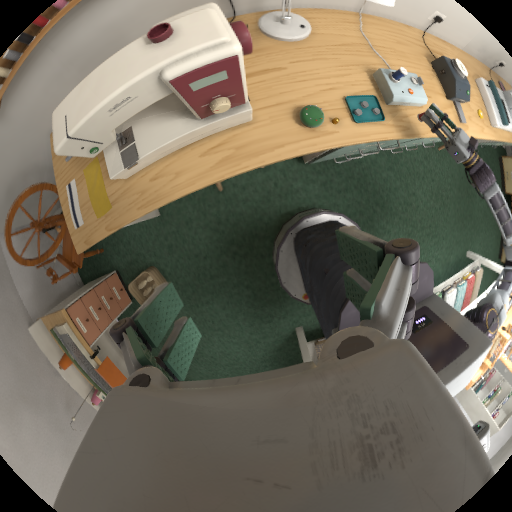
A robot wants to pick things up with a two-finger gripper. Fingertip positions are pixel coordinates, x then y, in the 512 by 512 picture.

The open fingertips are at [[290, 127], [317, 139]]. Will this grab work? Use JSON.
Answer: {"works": false, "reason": "misses"}

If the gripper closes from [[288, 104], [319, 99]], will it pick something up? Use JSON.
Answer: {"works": false, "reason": "misses"}

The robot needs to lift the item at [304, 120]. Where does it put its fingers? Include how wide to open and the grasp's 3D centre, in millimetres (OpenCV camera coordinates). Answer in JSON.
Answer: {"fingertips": [[297, 108], [324, 127]], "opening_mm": 85, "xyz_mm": [144, -362, 408]}

